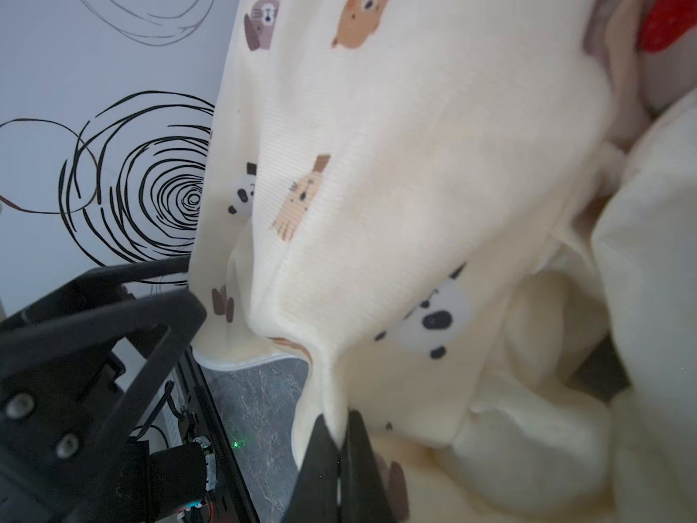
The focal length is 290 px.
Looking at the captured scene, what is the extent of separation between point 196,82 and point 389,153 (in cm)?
48.9

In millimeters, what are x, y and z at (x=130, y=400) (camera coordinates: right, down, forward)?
(-89, 53, 116)

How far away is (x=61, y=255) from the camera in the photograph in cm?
42.5

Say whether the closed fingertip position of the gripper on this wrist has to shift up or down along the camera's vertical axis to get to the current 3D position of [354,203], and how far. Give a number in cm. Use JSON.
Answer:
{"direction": "up", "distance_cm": 6.6}

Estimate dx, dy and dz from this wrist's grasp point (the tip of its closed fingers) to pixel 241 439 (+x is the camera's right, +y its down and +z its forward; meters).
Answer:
(-0.124, 0.145, 0.244)

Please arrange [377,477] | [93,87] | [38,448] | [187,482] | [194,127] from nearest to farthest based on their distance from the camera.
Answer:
[377,477] < [38,448] < [187,482] < [93,87] < [194,127]

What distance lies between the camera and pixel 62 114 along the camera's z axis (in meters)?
0.364

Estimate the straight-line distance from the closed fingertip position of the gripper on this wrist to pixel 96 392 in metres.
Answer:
0.105

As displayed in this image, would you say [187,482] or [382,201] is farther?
[187,482]

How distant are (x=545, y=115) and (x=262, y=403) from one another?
0.341 m

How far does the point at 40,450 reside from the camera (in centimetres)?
10.0

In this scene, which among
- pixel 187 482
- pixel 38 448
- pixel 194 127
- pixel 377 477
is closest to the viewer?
pixel 377 477

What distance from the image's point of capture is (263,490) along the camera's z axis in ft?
0.986

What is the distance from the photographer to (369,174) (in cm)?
8.1

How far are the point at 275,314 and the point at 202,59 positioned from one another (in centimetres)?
48.9

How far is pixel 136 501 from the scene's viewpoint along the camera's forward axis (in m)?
0.286

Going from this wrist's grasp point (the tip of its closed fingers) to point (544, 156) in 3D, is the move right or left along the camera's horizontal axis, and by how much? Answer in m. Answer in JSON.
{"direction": "right", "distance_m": 0.053}

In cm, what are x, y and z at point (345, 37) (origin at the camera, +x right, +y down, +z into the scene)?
(-0.1, -7.8, 10.9)

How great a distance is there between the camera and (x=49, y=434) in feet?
0.333

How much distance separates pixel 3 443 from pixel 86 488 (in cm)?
3.2

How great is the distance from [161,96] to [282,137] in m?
0.418

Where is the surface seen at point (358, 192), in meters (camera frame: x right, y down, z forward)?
(0.003, -0.018, 0.083)

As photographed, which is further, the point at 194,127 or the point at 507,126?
the point at 194,127

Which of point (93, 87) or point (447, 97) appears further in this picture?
point (93, 87)

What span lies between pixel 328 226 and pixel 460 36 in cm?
5.5

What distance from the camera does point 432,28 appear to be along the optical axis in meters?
0.075

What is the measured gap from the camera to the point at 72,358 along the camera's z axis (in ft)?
0.377
